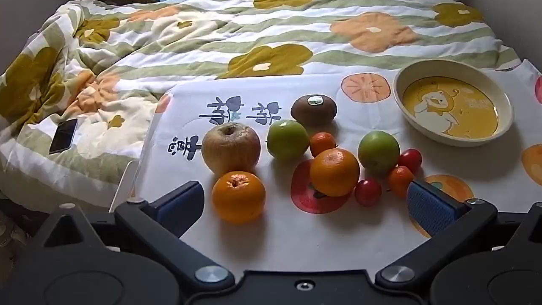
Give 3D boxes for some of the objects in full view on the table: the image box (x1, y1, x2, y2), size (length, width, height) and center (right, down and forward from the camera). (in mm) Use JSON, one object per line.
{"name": "orange fruit", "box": [211, 171, 266, 224], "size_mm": [56, 45, 49], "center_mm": [-34, 57, 353]}
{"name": "orange fruit", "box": [387, 166, 414, 200], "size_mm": [26, 26, 32], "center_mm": [147, 40, 347]}
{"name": "red cherry tomato", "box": [354, 178, 382, 207], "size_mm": [28, 27, 22], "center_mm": [111, 51, 351]}
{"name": "orange fruit", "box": [310, 148, 360, 197], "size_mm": [55, 46, 41], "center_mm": [74, 29, 363]}
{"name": "green round fruit", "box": [358, 130, 400, 175], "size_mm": [48, 39, 45], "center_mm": [130, 7, 370]}
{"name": "green round fruit", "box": [267, 120, 309, 161], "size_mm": [50, 36, 46], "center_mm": [23, -10, 402]}

